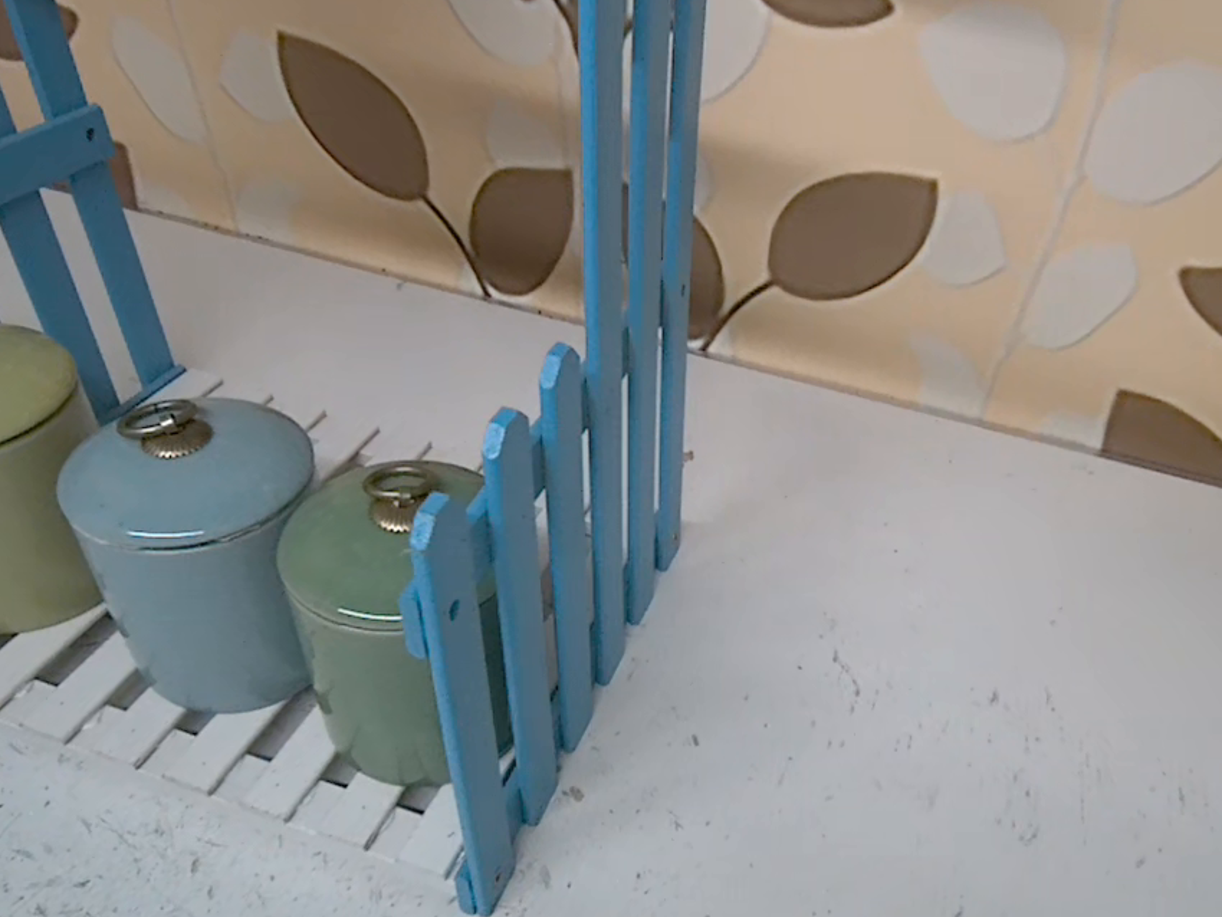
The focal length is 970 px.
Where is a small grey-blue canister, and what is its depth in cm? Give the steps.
Position in the image: (183, 490)
Edge pixels: (185, 400), (185, 706)
Size in the image = 706 - 400 = 306 px
Real size ≈ 10.9 cm
Depth = focal length · real size / size in the image = 970 · 10.9 / 306 = 34.6 cm
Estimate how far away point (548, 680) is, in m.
0.36
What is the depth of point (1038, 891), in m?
0.39
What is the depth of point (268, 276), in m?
0.65
